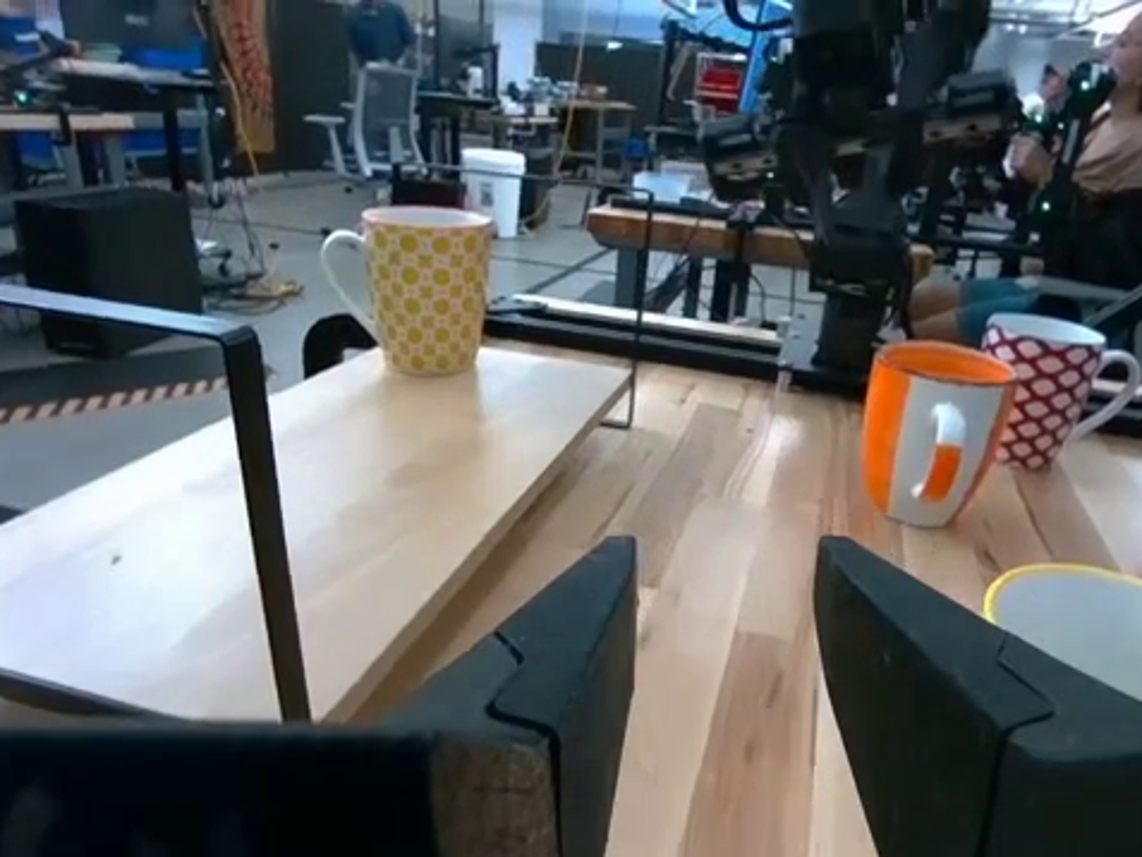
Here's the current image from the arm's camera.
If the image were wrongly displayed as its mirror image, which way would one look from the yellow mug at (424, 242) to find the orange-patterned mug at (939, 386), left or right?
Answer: left
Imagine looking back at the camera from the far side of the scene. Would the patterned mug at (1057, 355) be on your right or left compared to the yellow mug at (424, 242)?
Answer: left
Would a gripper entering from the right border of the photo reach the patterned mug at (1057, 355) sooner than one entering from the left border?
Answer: yes
